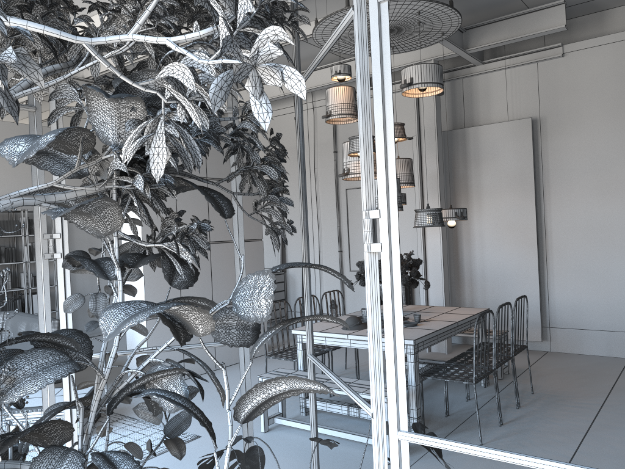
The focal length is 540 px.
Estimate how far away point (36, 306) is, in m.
8.81
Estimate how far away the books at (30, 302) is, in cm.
902.6
